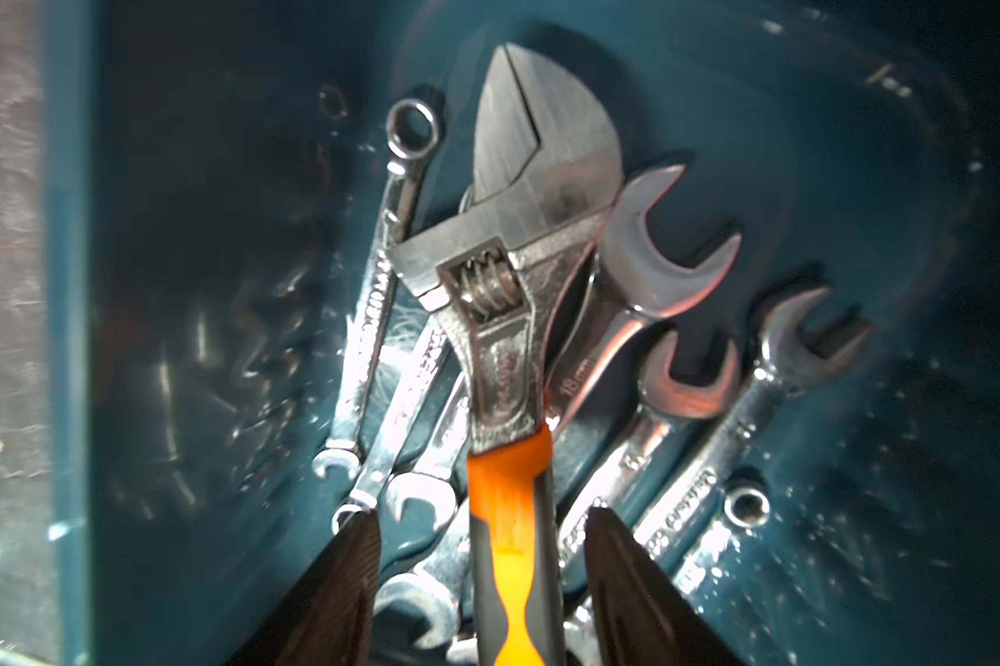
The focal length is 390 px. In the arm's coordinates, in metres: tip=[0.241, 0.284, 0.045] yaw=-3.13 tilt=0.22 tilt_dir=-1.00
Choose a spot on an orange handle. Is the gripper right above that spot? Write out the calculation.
Orange handle: pixel (516, 606)
Where the gripper would land: (480, 536)
Error right in the picture ≈ 0.009 m
Error up in the picture ≈ -0.014 m
Picture right, in the arm's axes = (cos(yaw), sin(yaw)) = (cos(-3.13), sin(-3.13)) = (-1.000, -0.012)
Picture up, in the arm's axes = (-sin(yaw), cos(yaw)) = (0.012, -1.000)
Move = error right × picture right + error up × picture up = 0.009 × (-1.000, -0.012) + (-0.014) × (0.012, -1.000) = (-0.009, 0.014) m
Goal = tip + move = (0.241, 0.284) + (-0.009, 0.014) = (0.232, 0.298) m
Distance to move = √((-0.009)² + 0.014²) = 0.017 m
Lined up (within 0.02 m)? 0.017 < 0.02, so yes
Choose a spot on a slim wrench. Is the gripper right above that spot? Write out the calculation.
Slim wrench: pixel (408, 160)
Where the gripper would land: (480, 536)
Error right in the picture ≈ -0.022 m
Error up in the picture ≈ 0.082 m
Picture right, in the arm's axes = (cos(yaw), sin(yaw)) = (cos(-3.13), sin(-3.13)) = (-1.000, -0.012)
Picture up, in the arm's axes = (-sin(yaw), cos(yaw)) = (0.012, -1.000)
Move = error right × picture right + error up × picture up = -0.022 × (-1.000, -0.012) + 0.082 × (0.012, -1.000) = (0.023, -0.082) m
Goal = tip + move = (0.241, 0.284) + (0.023, -0.082) = (0.264, 0.202) m
Distance to move = √(0.023² + (-0.082)²) = 0.085 m
Lined up (within 0.02 m)? 0.085 ≥ 0.02, so no
